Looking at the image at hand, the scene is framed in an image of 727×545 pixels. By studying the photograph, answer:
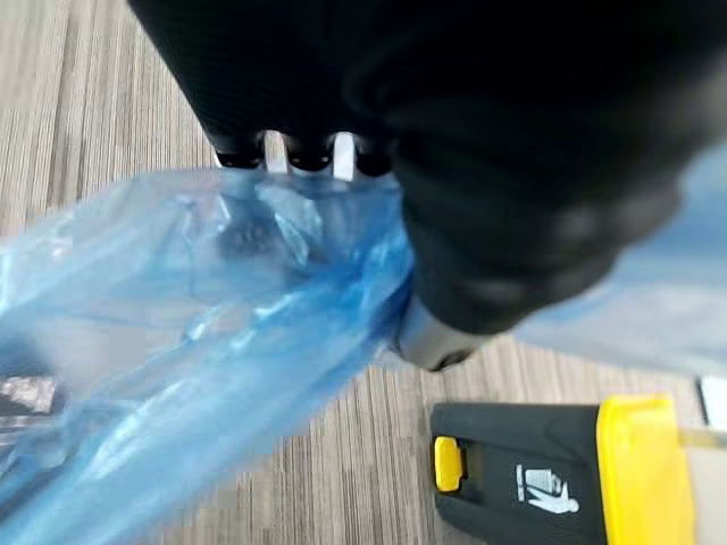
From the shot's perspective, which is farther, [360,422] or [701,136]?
[360,422]

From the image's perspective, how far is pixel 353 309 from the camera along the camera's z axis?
12.3 cm

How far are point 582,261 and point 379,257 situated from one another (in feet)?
0.220

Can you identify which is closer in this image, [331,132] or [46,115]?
[331,132]

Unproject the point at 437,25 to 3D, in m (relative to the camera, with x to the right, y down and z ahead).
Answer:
(0.009, -0.037, 0.049)

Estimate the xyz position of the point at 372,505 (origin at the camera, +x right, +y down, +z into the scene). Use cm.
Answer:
(0.0, 43.1, 72.3)

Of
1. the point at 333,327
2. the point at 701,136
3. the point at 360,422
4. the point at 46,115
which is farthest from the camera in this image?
the point at 360,422

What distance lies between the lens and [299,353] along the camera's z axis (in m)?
0.122

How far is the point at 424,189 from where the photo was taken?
63 mm

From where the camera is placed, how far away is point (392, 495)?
0.756 metres

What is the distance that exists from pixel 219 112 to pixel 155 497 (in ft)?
0.429

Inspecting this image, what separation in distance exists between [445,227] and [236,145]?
0.253 ft

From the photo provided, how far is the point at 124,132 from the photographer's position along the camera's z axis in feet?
1.855

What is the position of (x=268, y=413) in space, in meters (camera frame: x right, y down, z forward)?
(-0.031, 0.037, 0.108)

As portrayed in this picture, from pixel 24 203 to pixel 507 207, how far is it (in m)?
0.659

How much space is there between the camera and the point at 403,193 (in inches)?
2.74

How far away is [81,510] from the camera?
128 millimetres

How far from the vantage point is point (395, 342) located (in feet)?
0.381

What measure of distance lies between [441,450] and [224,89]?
826mm

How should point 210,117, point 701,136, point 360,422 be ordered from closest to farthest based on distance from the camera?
point 701,136
point 210,117
point 360,422

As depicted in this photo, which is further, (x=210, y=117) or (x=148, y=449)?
(x=148, y=449)

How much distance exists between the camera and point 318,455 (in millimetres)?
669

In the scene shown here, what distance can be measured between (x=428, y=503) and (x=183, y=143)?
889 mm
